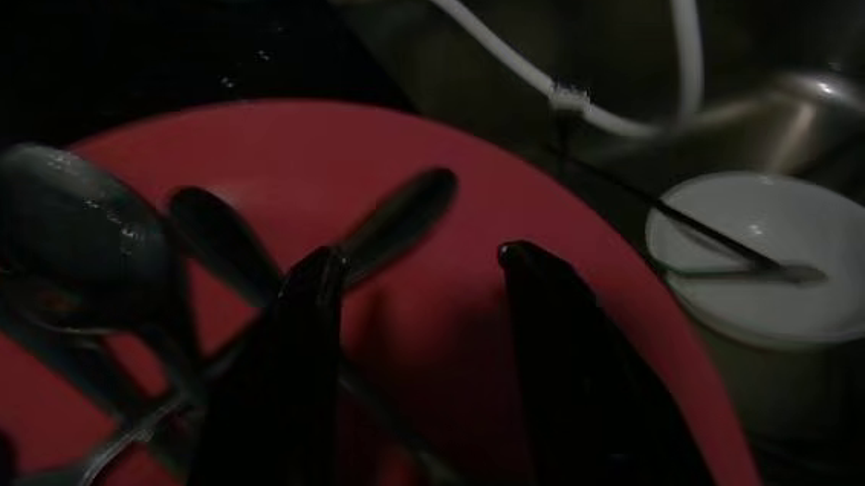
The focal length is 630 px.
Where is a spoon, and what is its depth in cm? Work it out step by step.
Position in the image: (68, 226)
Endpoints: (73, 331), (141, 198)
Apparent size = √((141 − 73)² + (331 − 198)²) = 149 px
True size ≈ 3.9 cm
Distance from the camera = focal length × true size / apparent size = 630 × 3.9 / 149 = 16.5 cm
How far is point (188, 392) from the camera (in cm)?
15.2
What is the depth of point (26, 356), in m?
0.161
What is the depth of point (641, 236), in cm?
40.4
